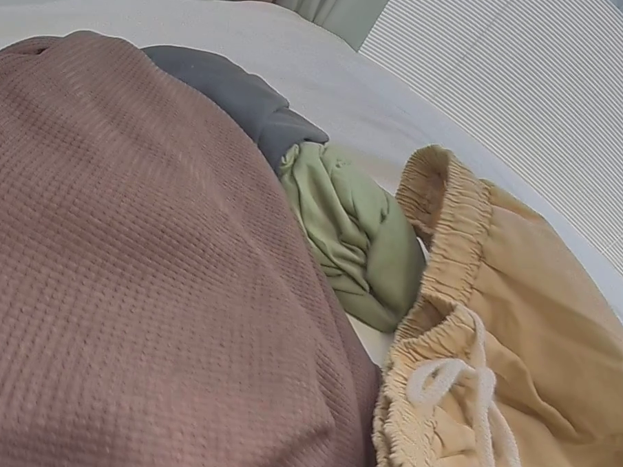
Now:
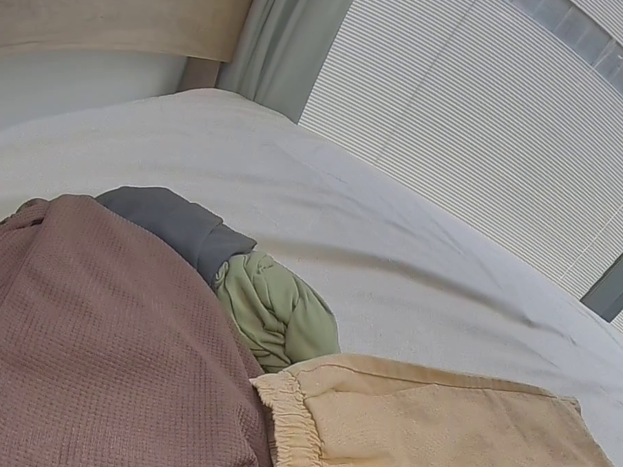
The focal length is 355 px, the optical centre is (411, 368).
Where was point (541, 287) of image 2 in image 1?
[593, 265]
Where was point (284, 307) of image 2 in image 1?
[371, 215]
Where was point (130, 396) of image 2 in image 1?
[136, 297]
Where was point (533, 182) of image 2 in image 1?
[597, 155]
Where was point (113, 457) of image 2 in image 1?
[90, 406]
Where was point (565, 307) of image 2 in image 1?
[619, 287]
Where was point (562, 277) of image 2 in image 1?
[608, 260]
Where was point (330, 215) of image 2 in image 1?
[397, 141]
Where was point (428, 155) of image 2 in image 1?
[491, 107]
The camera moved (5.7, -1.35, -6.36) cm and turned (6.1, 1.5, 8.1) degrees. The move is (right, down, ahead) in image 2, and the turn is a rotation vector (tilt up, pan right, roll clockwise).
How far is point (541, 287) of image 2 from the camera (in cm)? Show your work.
Same point in image 1: (593, 265)
Lens distortion: too large to triangulate
Depth by eye: about 102.0 cm
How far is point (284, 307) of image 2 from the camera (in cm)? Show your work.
Same point in image 1: (371, 215)
Lens distortion: too large to triangulate
Depth by eye: about 26.2 cm
